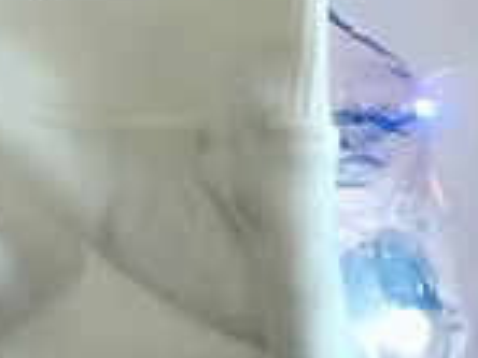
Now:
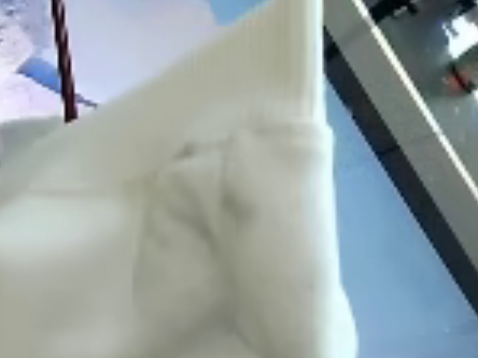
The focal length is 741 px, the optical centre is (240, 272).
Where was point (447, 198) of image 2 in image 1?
out of view
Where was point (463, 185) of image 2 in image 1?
out of view
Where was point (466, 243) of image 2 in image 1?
out of view
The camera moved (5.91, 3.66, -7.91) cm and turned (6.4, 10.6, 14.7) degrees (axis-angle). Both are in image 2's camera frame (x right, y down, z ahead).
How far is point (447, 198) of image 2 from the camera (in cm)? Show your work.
In image 1: out of view, so can't triangulate
Estimated depth ≈ 86.1 cm
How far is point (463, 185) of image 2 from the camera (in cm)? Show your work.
In image 1: out of view, so can't triangulate
Estimated depth ≈ 84.9 cm
